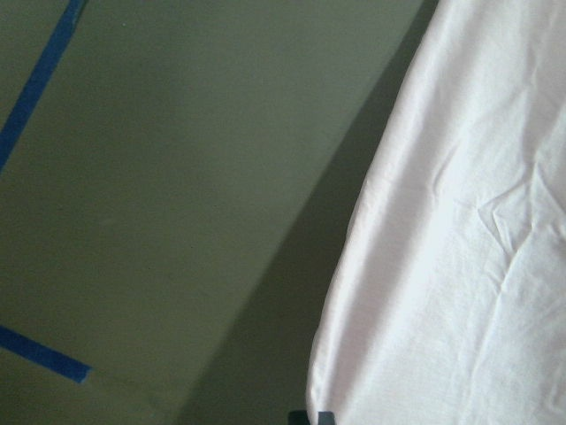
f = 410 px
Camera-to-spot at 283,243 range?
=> approx. 22.2 cm
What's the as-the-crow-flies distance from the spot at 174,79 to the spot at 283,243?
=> approx. 10.7 cm
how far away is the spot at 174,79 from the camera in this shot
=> approx. 22.4 cm
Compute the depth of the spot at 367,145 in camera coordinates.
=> approx. 22.7 cm
